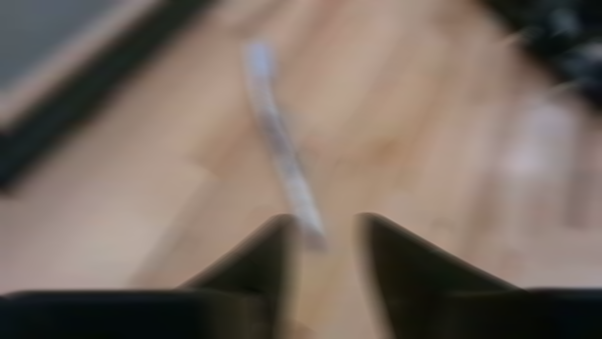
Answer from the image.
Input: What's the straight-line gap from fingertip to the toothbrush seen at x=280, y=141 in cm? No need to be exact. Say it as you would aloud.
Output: Sixteen centimetres
